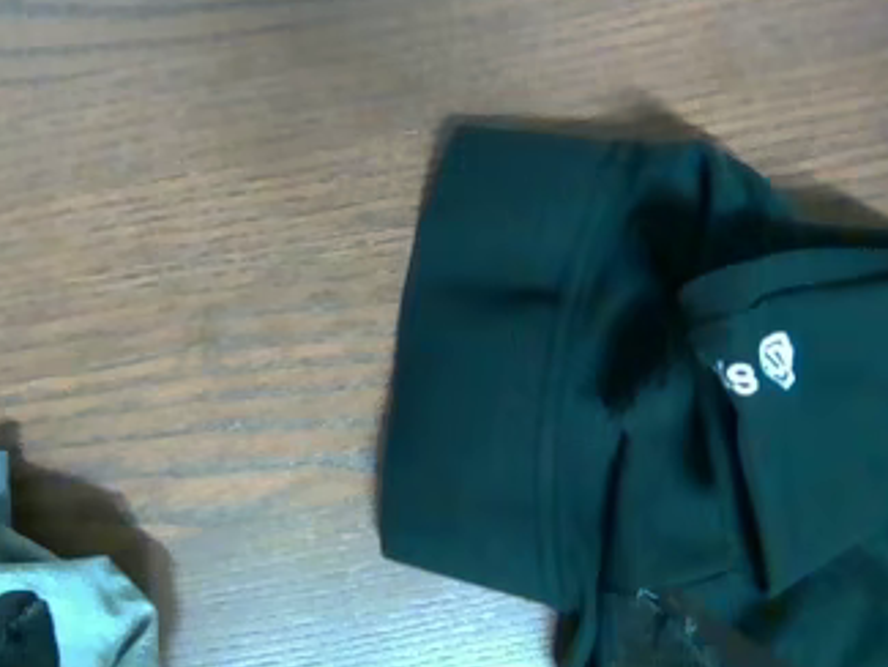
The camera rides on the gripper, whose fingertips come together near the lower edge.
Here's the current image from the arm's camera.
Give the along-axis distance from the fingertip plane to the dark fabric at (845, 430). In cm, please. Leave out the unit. 16.8
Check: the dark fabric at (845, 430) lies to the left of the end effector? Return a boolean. false
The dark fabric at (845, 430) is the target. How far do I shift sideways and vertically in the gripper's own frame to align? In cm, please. 16.2 to the right, then 8.4 down
